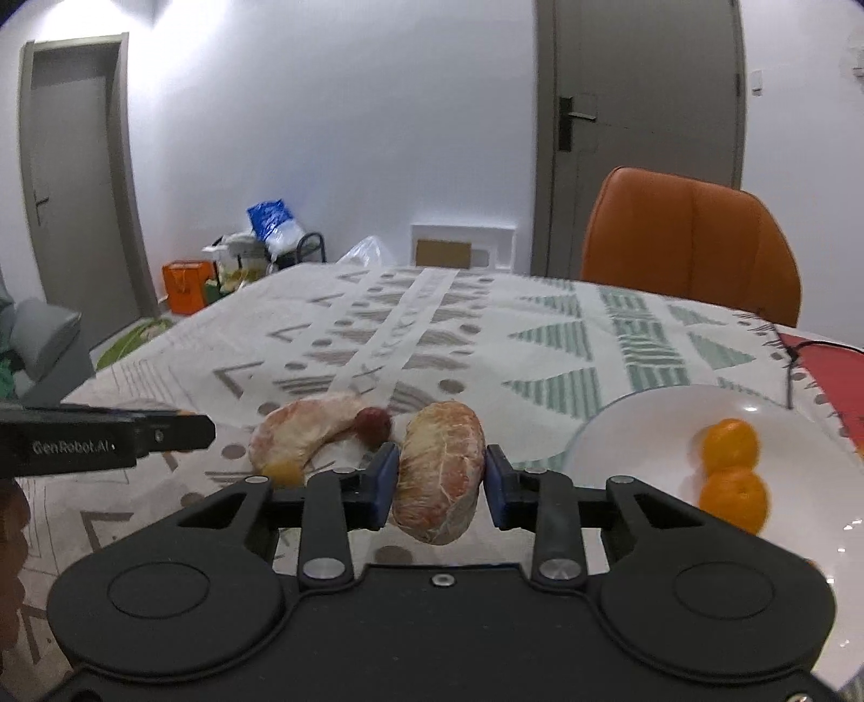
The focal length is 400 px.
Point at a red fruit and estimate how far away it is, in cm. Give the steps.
Position in the image: (374, 424)
Endpoints: (360, 440), (388, 411)
Size in the image = √((388 − 360)² + (440 − 411)²) = 40 px
Real size ≈ 2.5 cm
Distance from the camera = focal length × real size / size in the image = 400 × 2.5 / 40 = 25.0 cm
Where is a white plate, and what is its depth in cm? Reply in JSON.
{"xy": [638, 432], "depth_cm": 20.8}
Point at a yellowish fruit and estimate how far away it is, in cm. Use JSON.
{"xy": [284, 474], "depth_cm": 19.5}
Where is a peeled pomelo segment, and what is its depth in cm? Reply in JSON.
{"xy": [439, 470], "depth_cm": 12.6}
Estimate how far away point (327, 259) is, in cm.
194.3
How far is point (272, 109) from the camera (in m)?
1.626
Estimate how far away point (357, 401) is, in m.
0.263
